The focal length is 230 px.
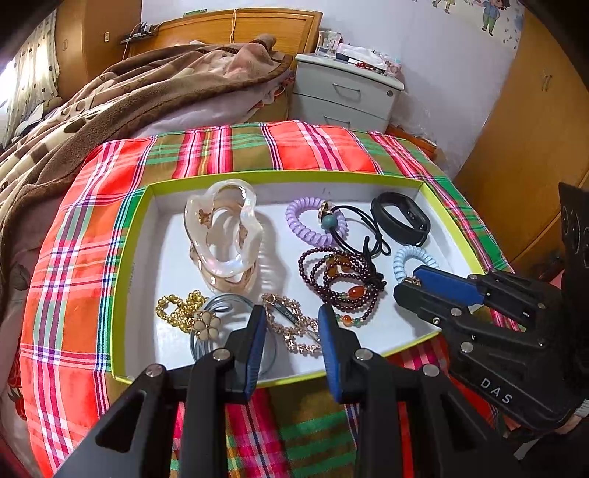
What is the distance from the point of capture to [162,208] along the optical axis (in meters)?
0.172

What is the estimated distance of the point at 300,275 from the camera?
0.528 ft

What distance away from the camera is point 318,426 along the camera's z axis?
0.347ft

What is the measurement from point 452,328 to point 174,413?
136mm

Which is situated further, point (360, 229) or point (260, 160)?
point (260, 160)

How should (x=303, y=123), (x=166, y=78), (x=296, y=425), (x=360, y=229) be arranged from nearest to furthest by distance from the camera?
(x=296, y=425) → (x=360, y=229) → (x=303, y=123) → (x=166, y=78)

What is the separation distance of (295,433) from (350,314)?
0.088 metres

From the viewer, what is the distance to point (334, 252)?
166 mm

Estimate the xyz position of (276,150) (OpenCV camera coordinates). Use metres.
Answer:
(-0.017, -0.118, 0.242)

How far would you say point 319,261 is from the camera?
16.1 centimetres

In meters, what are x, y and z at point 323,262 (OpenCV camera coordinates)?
(0.023, 0.007, 0.161)

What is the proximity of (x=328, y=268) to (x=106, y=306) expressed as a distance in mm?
169

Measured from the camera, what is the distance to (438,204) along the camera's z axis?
20.0 cm

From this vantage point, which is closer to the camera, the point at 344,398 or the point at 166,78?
the point at 344,398

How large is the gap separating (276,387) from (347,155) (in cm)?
27.0

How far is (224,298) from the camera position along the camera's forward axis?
5.13 inches

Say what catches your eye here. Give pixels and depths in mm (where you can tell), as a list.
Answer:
- wooden wardrobe (533, 129)
- flower (207, 325): 115 mm
- grey bedside cabinet (346, 92): 654 mm
- brown blanket (129, 100): 299 mm
- plaid cloth (258, 146): 241 mm
- rose-gold chain bracelet (290, 324)

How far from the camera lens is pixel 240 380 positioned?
67mm
